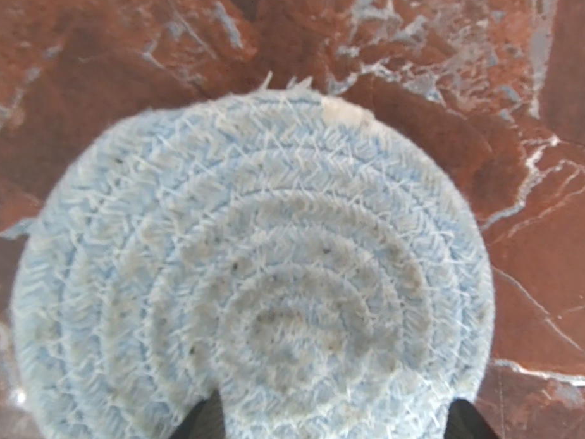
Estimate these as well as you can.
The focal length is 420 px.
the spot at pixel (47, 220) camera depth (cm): 9.0
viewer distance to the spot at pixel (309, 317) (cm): 10.1
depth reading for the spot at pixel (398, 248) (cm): 9.9
